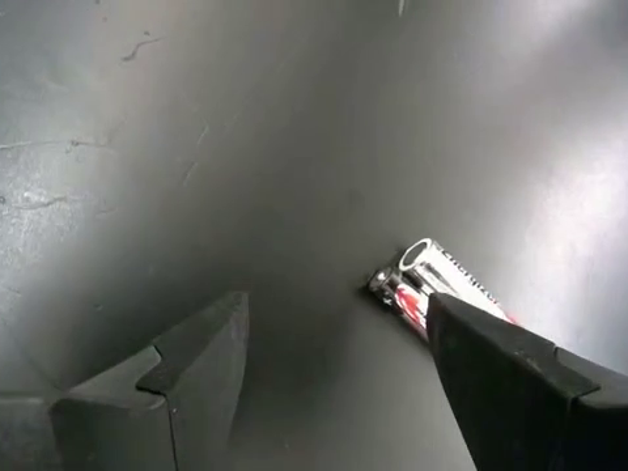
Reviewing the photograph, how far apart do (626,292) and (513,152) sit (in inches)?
2.97

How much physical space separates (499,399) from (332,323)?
0.066 metres

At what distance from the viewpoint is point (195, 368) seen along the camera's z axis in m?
0.068

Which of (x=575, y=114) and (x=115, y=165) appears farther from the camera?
(x=575, y=114)

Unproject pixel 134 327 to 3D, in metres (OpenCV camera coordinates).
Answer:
(-0.049, 0.025, 0.113)

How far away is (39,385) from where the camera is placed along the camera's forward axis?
0.338ft

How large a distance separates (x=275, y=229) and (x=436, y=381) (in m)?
0.075

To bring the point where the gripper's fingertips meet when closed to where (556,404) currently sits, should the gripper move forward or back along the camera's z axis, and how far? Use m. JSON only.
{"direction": "back", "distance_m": 0.049}

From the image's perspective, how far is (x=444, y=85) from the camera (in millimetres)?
168

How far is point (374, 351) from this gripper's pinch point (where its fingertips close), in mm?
37

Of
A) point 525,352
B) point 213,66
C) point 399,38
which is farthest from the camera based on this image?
point 399,38

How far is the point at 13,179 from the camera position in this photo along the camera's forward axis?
0.106 m

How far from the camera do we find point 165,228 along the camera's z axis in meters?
0.121

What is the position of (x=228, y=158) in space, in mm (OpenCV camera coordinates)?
(-27, -24, 132)

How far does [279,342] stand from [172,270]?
0.038 metres

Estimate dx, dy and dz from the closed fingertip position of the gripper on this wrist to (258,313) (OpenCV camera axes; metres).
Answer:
(-0.023, 0.003, 0.017)

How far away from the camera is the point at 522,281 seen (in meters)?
0.163

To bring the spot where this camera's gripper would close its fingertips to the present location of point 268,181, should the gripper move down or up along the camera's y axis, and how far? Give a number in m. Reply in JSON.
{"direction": "up", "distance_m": 0.038}

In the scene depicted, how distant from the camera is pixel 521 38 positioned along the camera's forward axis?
7.23 inches

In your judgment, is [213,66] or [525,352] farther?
[213,66]

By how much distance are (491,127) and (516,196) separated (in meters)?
0.029

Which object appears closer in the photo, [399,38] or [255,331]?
[255,331]

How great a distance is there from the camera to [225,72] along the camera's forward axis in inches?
5.33

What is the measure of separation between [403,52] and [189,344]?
0.140m

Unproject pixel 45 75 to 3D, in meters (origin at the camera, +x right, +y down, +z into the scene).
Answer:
(-0.074, -0.044, 0.113)

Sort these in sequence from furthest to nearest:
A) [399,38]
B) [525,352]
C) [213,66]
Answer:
[399,38]
[213,66]
[525,352]

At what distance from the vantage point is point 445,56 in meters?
0.171
